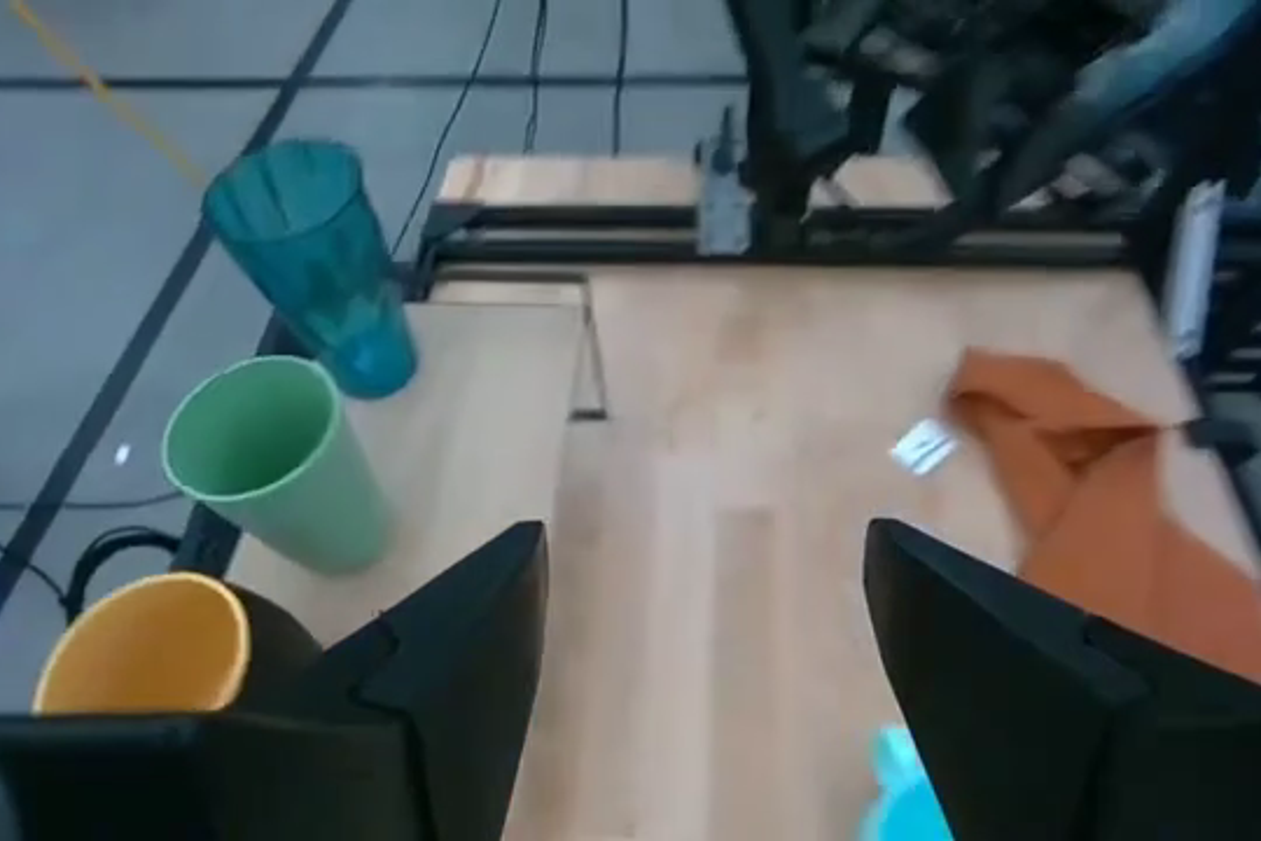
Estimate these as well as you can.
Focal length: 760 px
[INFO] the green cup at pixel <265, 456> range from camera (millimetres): 410
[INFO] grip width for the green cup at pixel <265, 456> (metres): 0.07
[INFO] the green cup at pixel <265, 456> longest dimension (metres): 0.12
